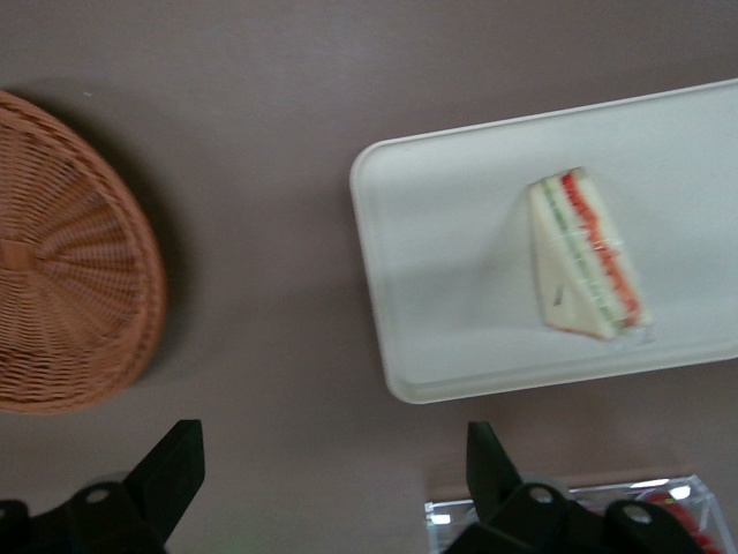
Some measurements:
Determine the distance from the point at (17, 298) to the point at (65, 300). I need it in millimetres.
44
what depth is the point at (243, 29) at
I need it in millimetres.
354
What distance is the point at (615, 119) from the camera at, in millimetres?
374
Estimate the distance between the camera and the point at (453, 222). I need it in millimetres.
408
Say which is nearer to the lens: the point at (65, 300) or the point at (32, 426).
point at (65, 300)
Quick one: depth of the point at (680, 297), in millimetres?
433
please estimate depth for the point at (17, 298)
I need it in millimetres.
423
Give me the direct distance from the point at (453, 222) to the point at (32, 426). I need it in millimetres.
510
